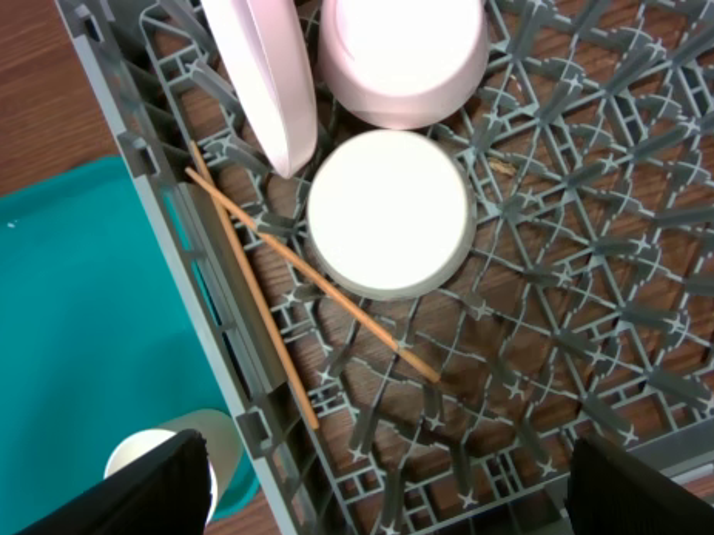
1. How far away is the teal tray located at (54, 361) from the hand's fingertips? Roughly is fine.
Approximately 0.43 m
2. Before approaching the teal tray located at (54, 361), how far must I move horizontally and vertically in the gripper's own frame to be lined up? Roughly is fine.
Left 0.28 m, down 0.17 m
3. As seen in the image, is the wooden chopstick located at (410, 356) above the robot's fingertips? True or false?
True
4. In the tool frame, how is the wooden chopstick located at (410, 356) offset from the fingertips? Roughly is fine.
Right 0.02 m, down 0.13 m, forward 0.23 m
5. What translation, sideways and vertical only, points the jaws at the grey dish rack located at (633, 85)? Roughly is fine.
Right 0.18 m, up 0.05 m
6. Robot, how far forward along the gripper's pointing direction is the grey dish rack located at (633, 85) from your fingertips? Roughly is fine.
Approximately 0.33 m
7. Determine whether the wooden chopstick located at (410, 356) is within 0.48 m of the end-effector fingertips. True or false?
True
